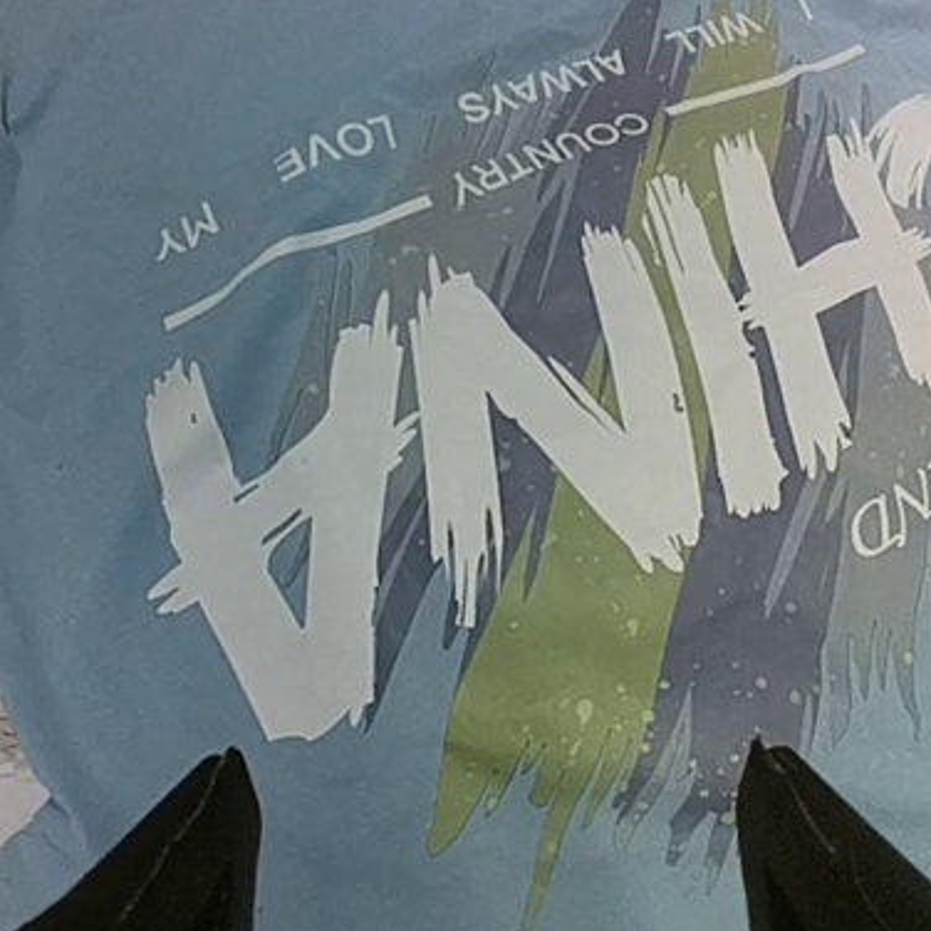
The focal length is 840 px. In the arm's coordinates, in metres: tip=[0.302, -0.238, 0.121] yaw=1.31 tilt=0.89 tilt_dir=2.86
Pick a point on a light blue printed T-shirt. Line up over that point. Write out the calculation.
Light blue printed T-shirt: pixel (565, 325)
Going straight down, the gripper lands at: (490, 774)
Offset right in the image ≈ 0.023 m
Offset up in the image ≈ 0.125 m
Image right, in the arm's axes = (cos(yaw), sin(yaw)) = (cos(1.31), sin(1.31)) = (0.258, 0.966)
Image up, in the arm's axes = (-sin(yaw), cos(yaw)) = (-0.966, 0.258)
Move = offset right × image right + offset up × image up = 0.023 × (0.258, 0.966) + 0.125 × (-0.966, 0.258) = (-0.115, 0.054) m
New position = tip + move = (0.302, -0.238) + (-0.115, 0.054) = (0.187, -0.184) m
Distance to move = √((-0.115)² + 0.054²) = 0.127 m
Lined up before moving (within 0.02 m)? 0.127 ≥ 0.02, so no
